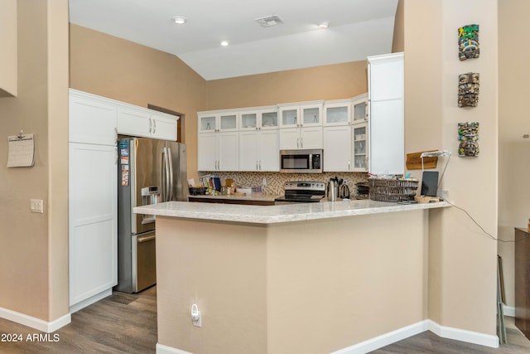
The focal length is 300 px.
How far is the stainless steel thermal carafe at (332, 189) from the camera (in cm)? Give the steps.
Opposite edges: (332, 178), (332, 201)
Real size ~ 31.6 cm
Size in the image = 201 - 178 = 23 px
Distance = focal length * real size / size in the image = 300 * 31.6 / 23 = 412.2 cm
